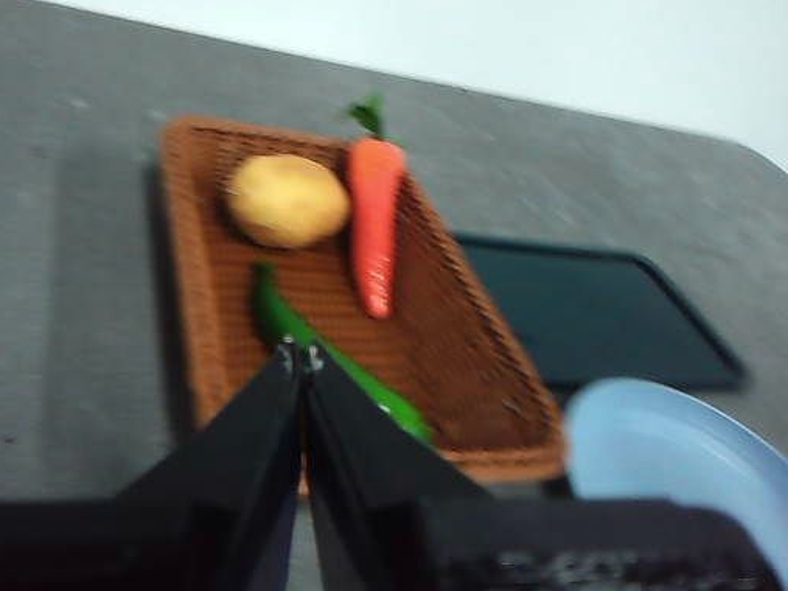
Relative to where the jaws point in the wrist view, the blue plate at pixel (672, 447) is 9 inches down.
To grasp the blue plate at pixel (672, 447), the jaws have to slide right.
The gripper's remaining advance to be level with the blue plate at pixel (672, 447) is 11 inches.
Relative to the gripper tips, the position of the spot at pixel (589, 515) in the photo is lower.
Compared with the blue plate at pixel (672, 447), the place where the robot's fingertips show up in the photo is higher.
